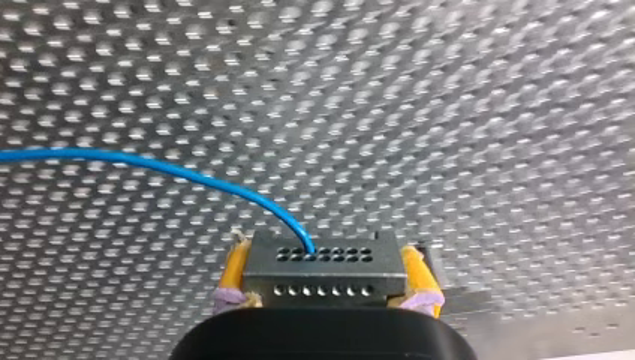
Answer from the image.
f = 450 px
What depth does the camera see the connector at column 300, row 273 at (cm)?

roughly 12 cm

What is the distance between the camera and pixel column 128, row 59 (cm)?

roughly 30 cm

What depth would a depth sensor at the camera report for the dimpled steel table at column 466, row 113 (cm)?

roughly 31 cm

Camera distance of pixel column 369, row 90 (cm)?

roughly 30 cm

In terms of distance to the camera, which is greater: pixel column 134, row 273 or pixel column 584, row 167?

pixel column 134, row 273

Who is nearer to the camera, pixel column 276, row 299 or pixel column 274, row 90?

pixel column 276, row 299

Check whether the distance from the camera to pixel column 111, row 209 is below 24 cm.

no

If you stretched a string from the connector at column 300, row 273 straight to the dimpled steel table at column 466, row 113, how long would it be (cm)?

roughly 23 cm

